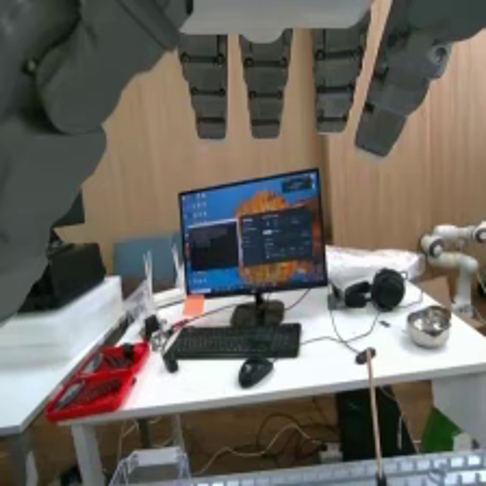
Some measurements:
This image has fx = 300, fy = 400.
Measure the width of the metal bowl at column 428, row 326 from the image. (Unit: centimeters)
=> 11.2 cm
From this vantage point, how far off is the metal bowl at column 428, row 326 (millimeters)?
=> 829 mm
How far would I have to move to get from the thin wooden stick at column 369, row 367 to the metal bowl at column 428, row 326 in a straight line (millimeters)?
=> 560 mm
